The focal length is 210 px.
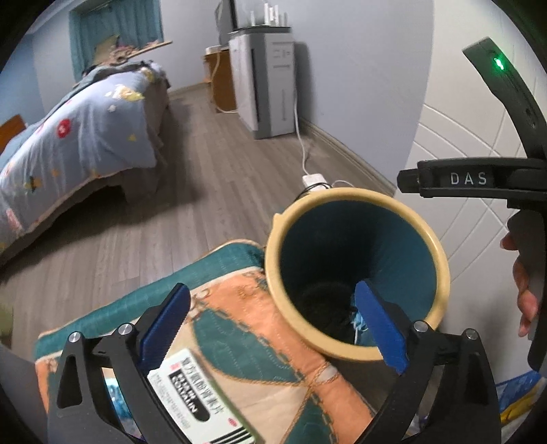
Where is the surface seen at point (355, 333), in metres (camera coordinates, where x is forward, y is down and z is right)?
(0.380, 0.229, 0.171)

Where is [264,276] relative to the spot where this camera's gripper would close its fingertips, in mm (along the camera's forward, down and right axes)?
(135, 31, -13)

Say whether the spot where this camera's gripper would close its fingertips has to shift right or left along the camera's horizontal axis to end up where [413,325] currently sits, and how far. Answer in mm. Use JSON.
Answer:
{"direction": "right", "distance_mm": 56}

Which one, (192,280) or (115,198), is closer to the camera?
(192,280)

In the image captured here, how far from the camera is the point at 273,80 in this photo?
2.690 ft

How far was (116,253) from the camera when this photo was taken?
578 mm

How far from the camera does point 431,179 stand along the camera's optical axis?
0.086 meters

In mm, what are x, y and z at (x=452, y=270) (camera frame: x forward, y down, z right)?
(319, 95, 379)

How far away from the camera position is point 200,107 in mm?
1614

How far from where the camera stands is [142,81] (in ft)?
2.261

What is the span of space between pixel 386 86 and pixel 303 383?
2.398ft

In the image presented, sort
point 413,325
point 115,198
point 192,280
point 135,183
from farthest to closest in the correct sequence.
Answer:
point 115,198 → point 135,183 → point 192,280 → point 413,325

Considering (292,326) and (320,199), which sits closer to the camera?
(292,326)

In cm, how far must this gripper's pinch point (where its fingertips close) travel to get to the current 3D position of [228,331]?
12.5

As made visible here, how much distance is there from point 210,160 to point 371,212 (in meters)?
0.797

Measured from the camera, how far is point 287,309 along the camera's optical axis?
0.662 feet

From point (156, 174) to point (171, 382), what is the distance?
0.811 m

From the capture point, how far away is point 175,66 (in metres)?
2.076

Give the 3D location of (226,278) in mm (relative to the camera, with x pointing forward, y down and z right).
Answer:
(248, 65, -58)

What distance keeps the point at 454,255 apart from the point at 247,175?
738 mm

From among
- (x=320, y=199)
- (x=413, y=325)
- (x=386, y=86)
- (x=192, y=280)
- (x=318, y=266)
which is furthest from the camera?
(x=386, y=86)

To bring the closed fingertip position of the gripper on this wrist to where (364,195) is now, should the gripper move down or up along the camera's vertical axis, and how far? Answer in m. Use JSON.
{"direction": "up", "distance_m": 0.083}

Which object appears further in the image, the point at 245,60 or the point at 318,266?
the point at 245,60

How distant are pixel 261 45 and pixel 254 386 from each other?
1079 millimetres

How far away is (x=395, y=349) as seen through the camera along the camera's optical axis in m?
0.062

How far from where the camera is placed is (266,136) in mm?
1032

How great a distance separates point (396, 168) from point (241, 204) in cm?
53.4
